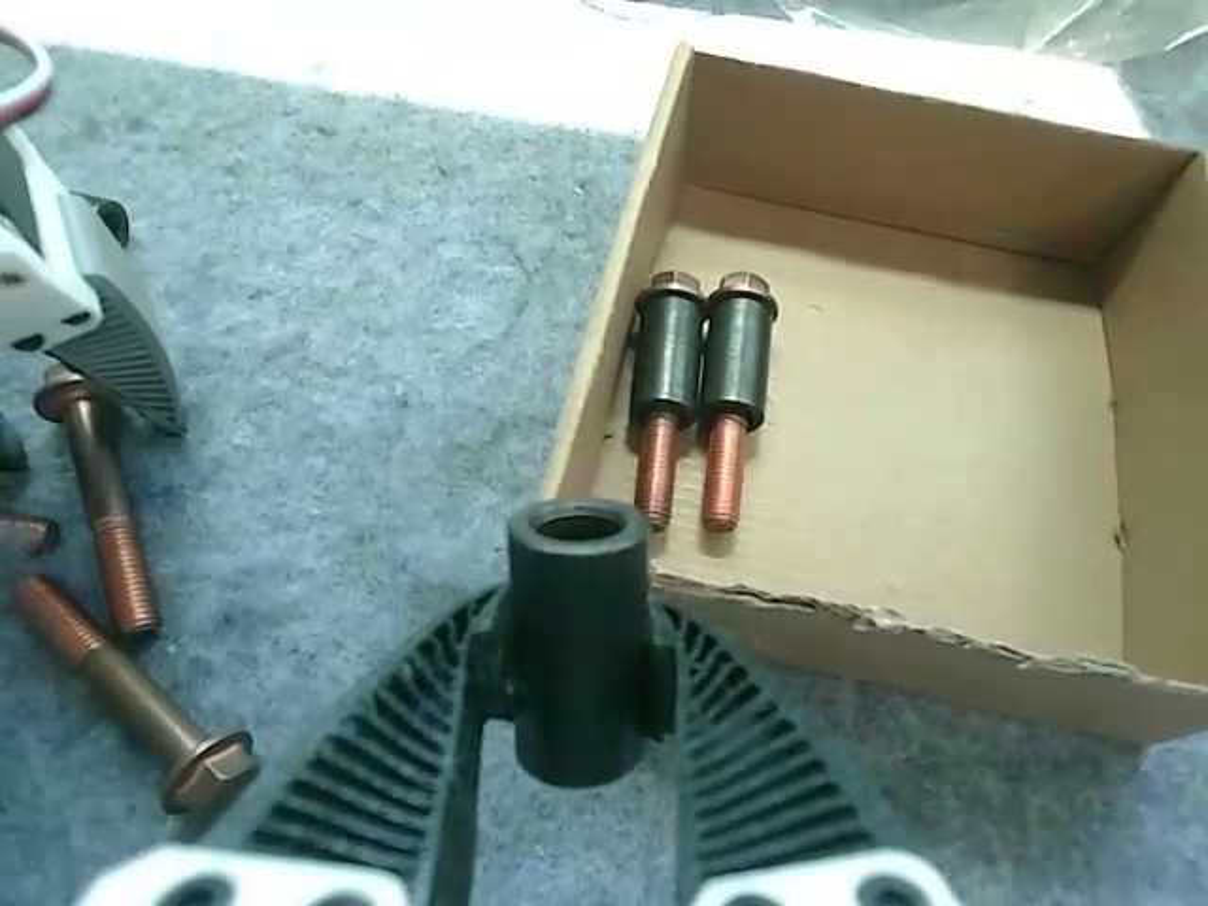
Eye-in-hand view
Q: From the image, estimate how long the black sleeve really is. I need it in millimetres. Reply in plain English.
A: Maybe 38 millimeters.
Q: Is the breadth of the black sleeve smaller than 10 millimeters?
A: no
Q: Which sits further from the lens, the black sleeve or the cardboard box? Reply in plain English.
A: The cardboard box lies farther out.
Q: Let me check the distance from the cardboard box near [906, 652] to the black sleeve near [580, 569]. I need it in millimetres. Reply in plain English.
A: I get 101 millimeters.
